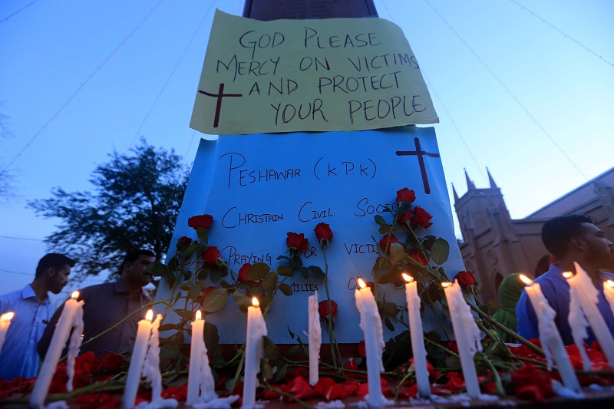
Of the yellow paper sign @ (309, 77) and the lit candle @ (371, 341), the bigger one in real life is the yellow paper sign.
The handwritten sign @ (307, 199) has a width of 73 centimeters.
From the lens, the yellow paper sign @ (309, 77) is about 104 centimeters away.
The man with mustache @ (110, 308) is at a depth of 126 centimeters.
